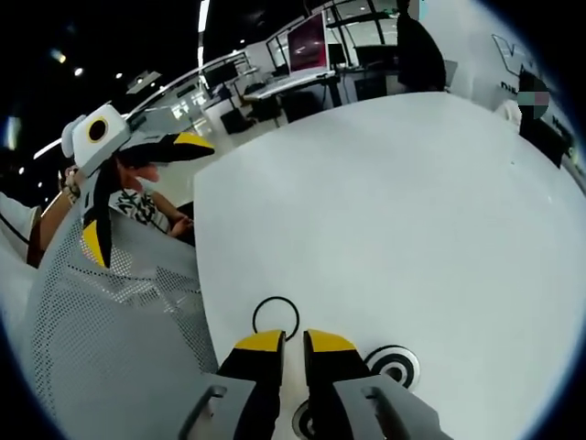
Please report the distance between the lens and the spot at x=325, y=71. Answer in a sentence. The camera's distance to the spot at x=325, y=71 comes out to 0.423 m.
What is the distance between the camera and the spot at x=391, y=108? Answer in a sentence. The photo places the spot at x=391, y=108 at a depth of 0.414 m.
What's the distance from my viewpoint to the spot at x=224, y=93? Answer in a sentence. In camera coordinates, the spot at x=224, y=93 has a depth of 2.612 m.
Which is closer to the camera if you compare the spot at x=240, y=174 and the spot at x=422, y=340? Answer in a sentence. Comparing the spot at x=240, y=174 and the spot at x=422, y=340, the smaller distance from the camera belongs to the spot at x=422, y=340.
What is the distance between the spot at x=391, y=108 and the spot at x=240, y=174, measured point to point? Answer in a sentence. Between the spot at x=391, y=108 and the spot at x=240, y=174, the distance is 0.456 m.
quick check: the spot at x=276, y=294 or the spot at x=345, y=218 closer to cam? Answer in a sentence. In the depth comparison of the spot at x=276, y=294 and the spot at x=345, y=218, the closer one is the spot at x=276, y=294.
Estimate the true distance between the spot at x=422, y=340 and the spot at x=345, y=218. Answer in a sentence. A string stretched from the spot at x=422, y=340 to the spot at x=345, y=218 would measure 0.147 m.
